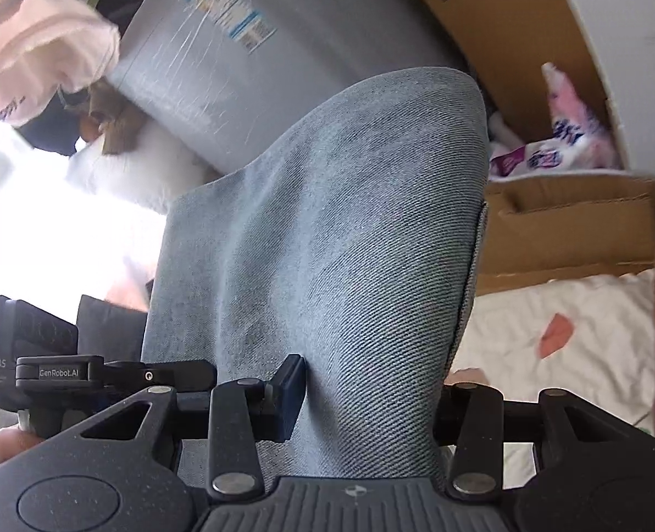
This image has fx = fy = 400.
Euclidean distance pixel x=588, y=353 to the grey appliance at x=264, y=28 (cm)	69.5
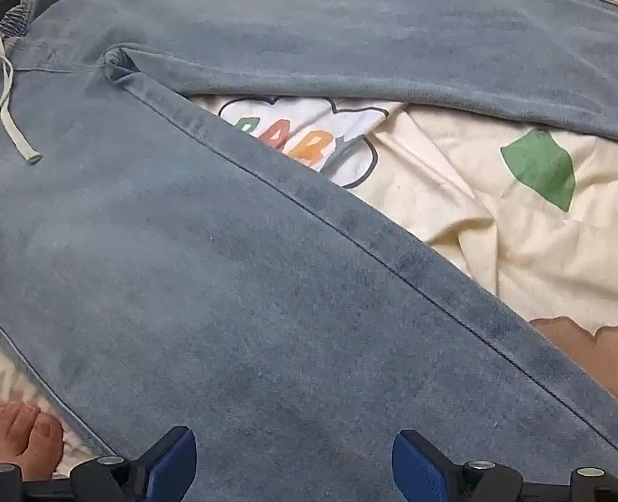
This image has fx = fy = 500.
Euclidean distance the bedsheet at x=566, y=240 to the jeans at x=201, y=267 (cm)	24.6
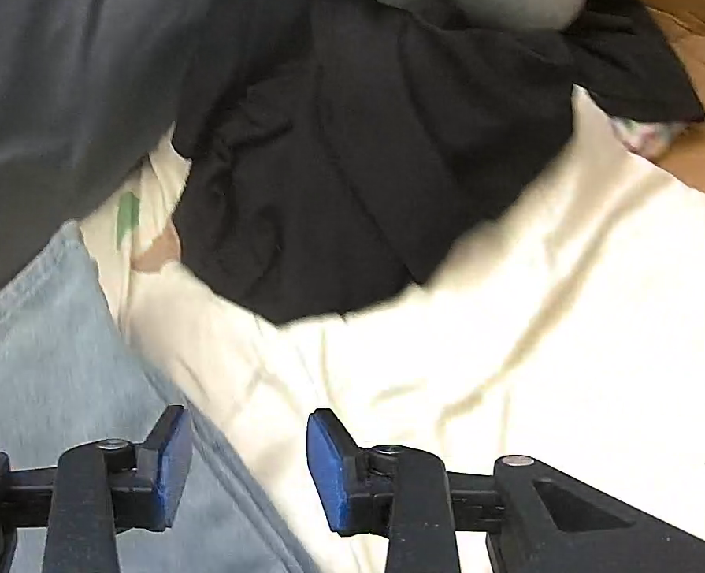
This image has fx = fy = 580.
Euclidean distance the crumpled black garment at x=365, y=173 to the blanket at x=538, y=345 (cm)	14.0
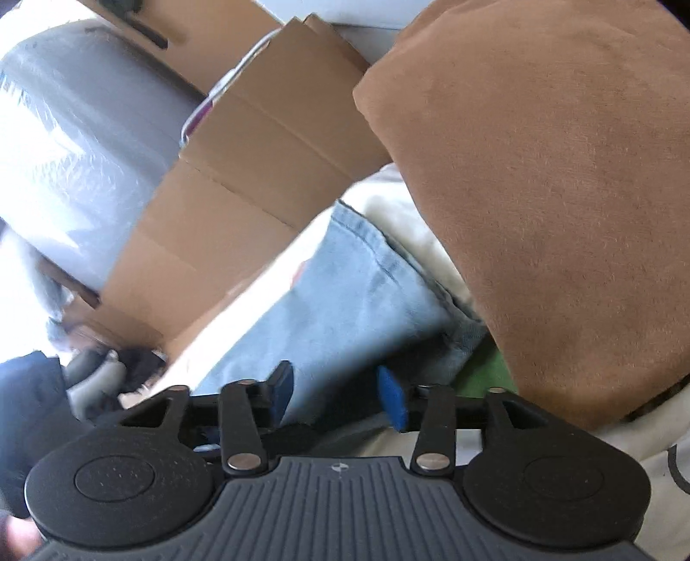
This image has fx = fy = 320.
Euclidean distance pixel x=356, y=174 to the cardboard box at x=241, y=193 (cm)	15.4
